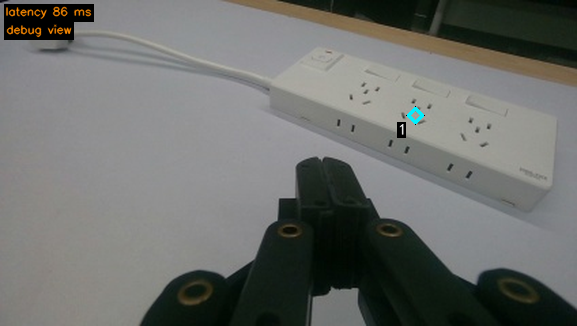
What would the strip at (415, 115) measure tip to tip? 20.9 cm
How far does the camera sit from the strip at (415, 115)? 22.2 cm
